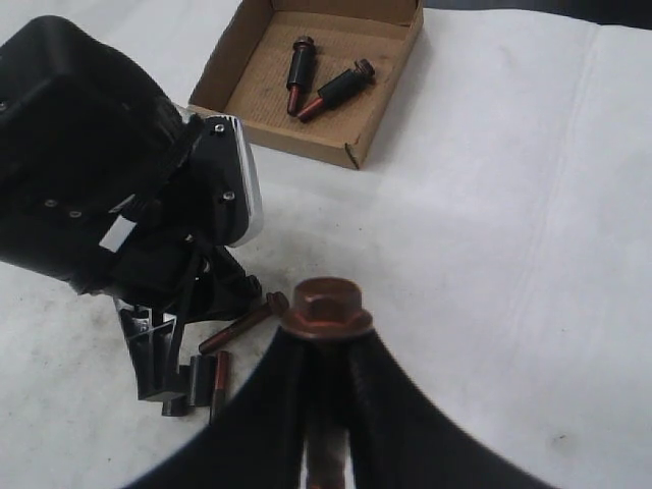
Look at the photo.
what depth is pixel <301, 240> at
From the viewpoint of this photo, pixel <301, 240> is 0.387 meters away.
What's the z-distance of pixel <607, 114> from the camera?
The camera sees pixel <607, 114> at a depth of 0.357 meters.
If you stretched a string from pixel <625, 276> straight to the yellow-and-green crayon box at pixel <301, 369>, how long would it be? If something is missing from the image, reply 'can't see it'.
can't see it
